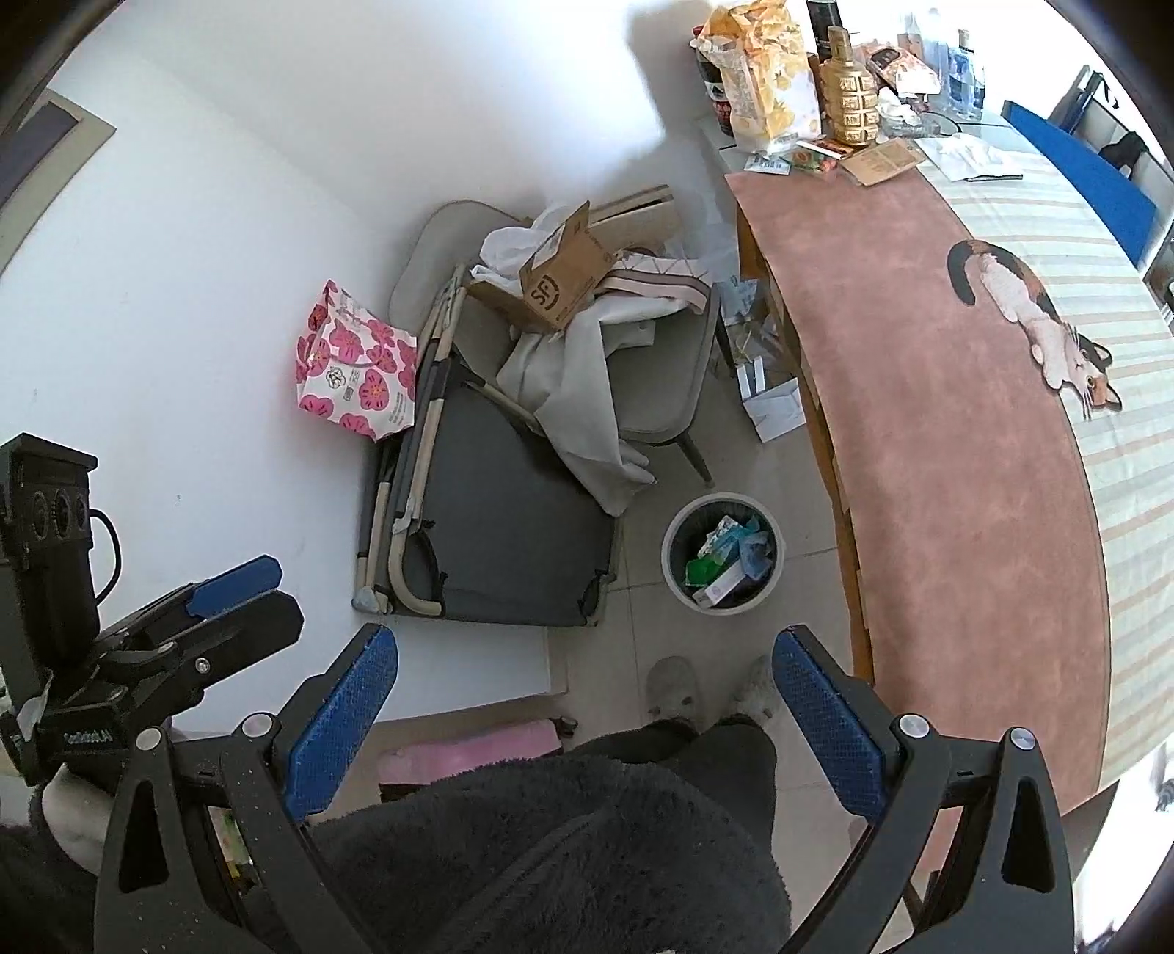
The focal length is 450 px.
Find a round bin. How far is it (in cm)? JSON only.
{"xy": [698, 518], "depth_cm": 91.7}
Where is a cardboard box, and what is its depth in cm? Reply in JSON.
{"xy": [572, 263], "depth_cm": 72.1}
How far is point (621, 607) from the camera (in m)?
1.191
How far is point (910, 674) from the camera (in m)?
0.331
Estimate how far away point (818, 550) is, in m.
1.023
